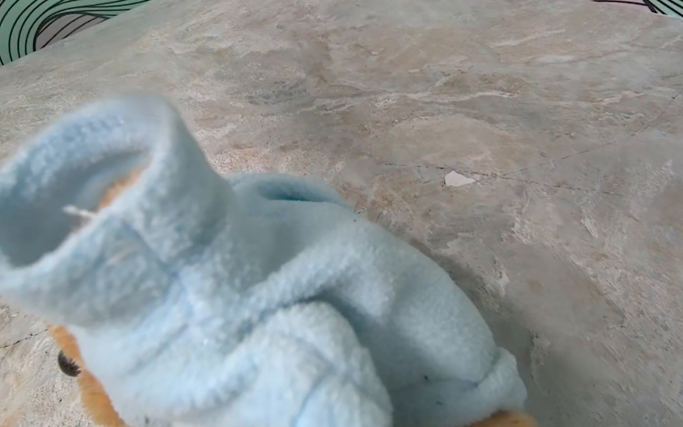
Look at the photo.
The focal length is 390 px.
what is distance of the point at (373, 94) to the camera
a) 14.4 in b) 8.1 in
a) 14.4 in
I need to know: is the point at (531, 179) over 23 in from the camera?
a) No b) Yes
a) No
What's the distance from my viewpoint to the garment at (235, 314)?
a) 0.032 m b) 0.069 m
b) 0.069 m
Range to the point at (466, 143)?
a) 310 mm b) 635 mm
a) 310 mm
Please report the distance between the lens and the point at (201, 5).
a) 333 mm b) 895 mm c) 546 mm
c) 546 mm
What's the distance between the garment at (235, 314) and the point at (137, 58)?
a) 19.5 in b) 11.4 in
a) 19.5 in
